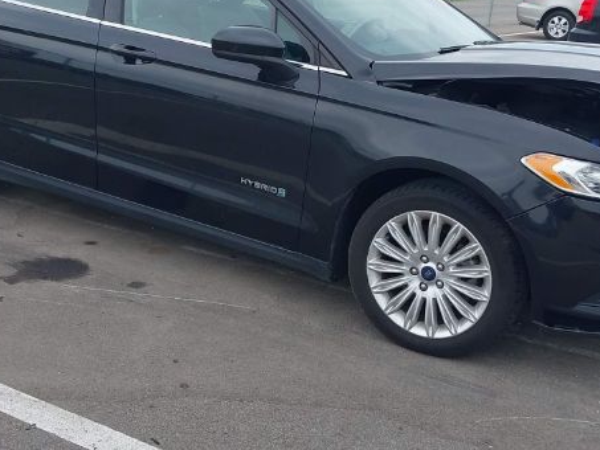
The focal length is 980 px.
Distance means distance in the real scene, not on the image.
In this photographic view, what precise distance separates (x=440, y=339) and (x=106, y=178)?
187cm

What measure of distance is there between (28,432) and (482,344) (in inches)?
70.8

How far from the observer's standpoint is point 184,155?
4.58 m

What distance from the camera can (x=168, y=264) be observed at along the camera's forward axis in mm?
4955

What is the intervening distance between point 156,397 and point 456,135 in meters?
1.54

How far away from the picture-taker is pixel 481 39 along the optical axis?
16.9ft

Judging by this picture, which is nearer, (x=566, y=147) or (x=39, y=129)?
(x=566, y=147)

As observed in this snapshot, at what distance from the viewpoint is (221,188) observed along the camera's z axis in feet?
14.8

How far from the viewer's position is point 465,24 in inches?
209

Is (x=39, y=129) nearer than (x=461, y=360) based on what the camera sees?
No

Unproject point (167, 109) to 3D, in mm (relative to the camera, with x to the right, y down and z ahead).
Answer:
(-619, -542, 4566)

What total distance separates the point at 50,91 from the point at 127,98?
0.50 m

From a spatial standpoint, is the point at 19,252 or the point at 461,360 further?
the point at 19,252

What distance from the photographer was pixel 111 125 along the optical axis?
15.6ft

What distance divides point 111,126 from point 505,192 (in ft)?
6.55

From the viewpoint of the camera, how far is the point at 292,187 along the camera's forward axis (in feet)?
14.1

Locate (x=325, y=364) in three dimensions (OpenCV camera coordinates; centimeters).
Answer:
(10, 56, 400)

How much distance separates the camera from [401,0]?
5078mm

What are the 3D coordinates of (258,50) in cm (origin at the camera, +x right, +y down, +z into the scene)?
(-17, -74, 411)

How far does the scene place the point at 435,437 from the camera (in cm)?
348

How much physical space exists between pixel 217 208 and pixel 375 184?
800mm
